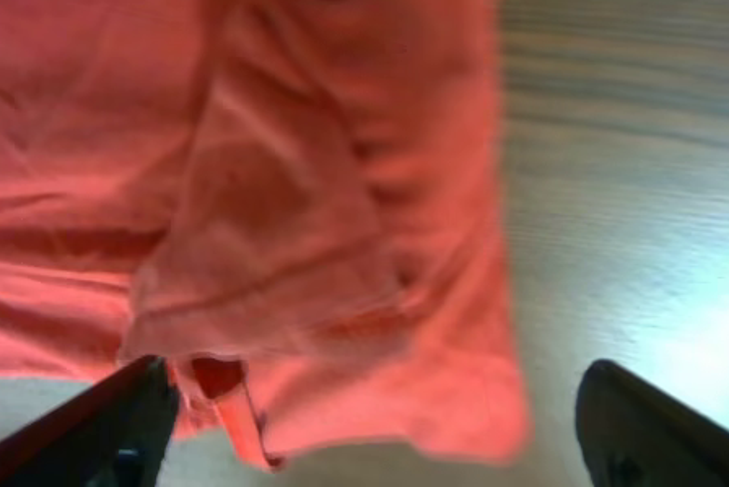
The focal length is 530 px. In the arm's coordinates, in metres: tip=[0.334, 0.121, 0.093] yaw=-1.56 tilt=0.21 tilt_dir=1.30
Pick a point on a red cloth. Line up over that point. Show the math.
Red cloth: pixel (178, 114)
Where the gripper would land: (428, 207)
Gap right in the image ~ -0.090 m
Gap up in the image ~ 0.025 m
Image right, in the arm's axes = (cos(yaw), sin(yaw)) = (cos(-1.56), sin(-1.56)) = (0.011, -1.000)
Image up, in the arm's axes = (-sin(yaw), cos(yaw)) = (1.000, 0.011)
Move = gap right * image right + gap up * image up = -0.090 * (0.011, -1.000) + 0.025 * (1.000, 0.011) = (0.024, 0.090) m
New position = tip + move = (0.334, 0.121) + (0.024, 0.090) = (0.358, 0.211) m
Length of the move = sqrt(0.024**2 + 0.090**2) = 0.093 m
Lined up before the move (within 0.02 m)? 0.093 >= 0.02, so no
